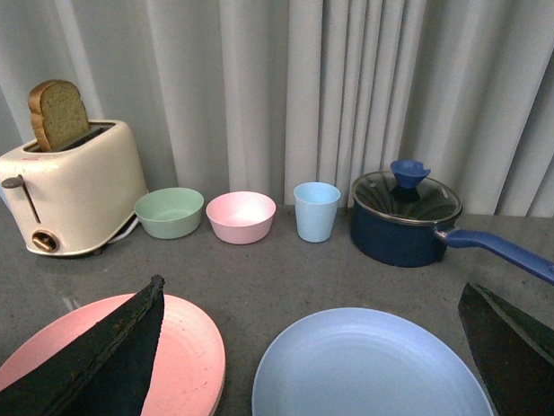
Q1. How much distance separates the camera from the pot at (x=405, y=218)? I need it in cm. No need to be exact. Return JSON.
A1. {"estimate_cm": 50}

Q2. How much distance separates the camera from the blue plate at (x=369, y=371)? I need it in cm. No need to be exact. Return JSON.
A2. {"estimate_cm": 38}

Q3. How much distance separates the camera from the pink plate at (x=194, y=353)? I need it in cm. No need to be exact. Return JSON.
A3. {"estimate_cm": 39}

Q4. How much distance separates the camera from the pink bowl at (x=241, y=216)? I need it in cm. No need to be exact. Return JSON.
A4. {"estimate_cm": 64}

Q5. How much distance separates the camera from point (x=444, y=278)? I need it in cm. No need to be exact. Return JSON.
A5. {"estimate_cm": 52}

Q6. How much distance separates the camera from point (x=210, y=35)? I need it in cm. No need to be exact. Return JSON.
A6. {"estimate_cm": 59}

